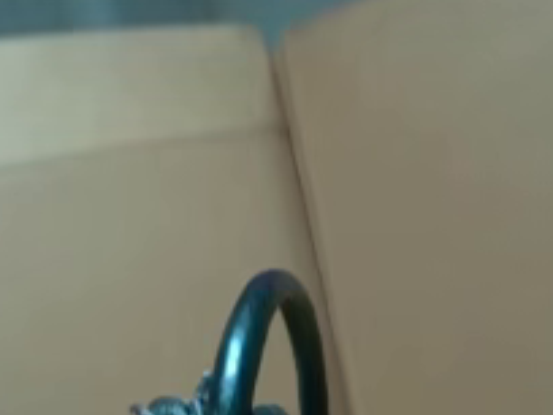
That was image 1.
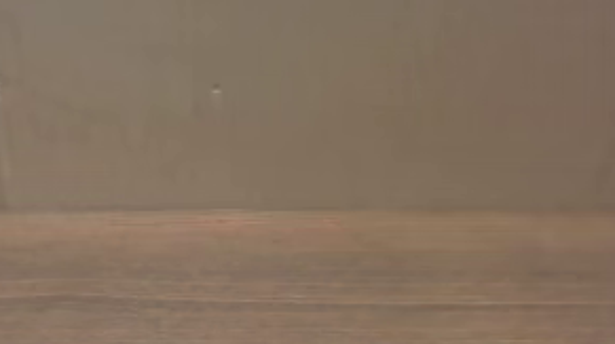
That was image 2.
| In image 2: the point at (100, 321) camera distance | 17.4 inches |
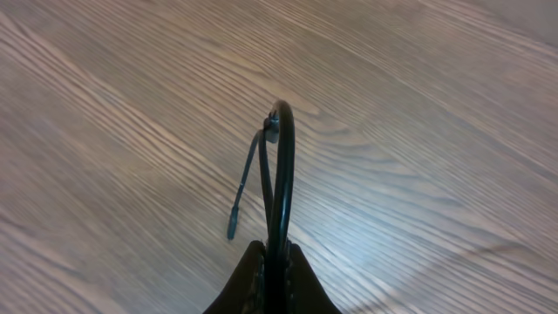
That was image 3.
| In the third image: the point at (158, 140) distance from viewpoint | 12.5 inches |
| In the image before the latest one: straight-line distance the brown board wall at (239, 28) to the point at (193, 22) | 1.5 inches |
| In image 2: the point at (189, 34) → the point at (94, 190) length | 6.5 inches |
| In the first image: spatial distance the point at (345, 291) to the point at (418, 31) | 13.0 inches |
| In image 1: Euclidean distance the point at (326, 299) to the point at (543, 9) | 18.5 inches |
